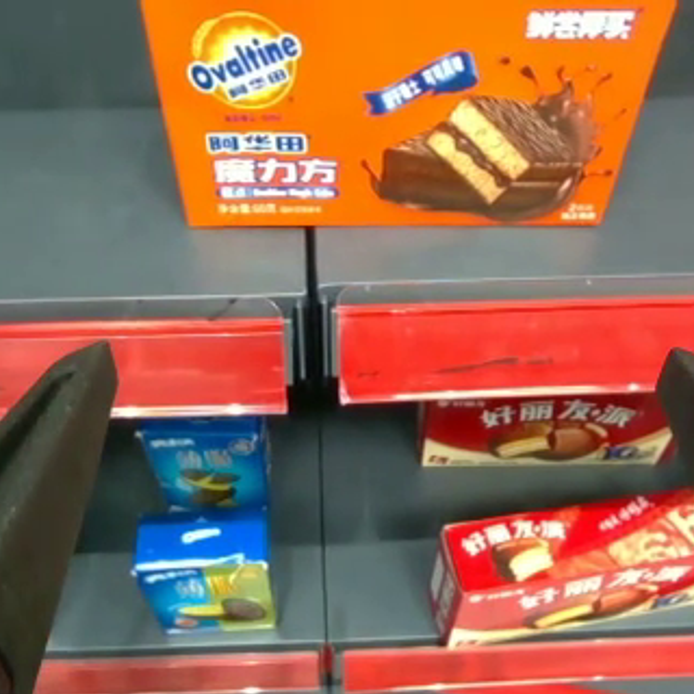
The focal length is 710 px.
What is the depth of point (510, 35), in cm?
24.2
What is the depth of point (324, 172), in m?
0.285
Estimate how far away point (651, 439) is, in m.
0.671
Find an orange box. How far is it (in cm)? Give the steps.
Position in the image: (367, 111)
Opposite edges: (163, 112), (636, 112)
Size in the image = 636 − 163 = 473 px
Actual size ≈ 17.6 cm
Distance from the camera = focal length × actual size ÷ size in the image = 710 × 17.6 ÷ 473 = 26.4 cm
